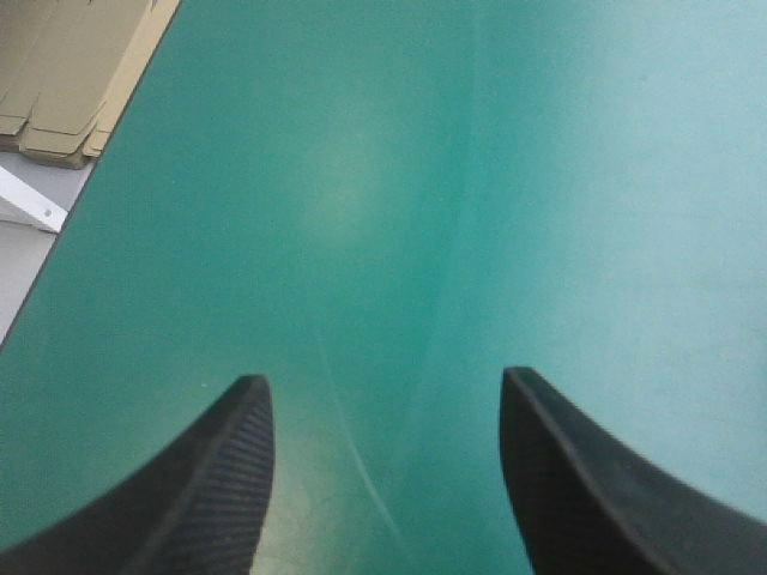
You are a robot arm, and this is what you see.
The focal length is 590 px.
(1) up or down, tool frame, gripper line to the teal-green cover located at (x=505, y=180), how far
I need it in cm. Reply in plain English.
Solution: Around 1.0 centimeters up, I think.
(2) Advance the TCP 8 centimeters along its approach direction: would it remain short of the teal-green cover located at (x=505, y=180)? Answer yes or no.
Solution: yes
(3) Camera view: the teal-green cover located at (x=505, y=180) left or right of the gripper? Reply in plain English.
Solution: For the teal-green cover located at (x=505, y=180), it's right.
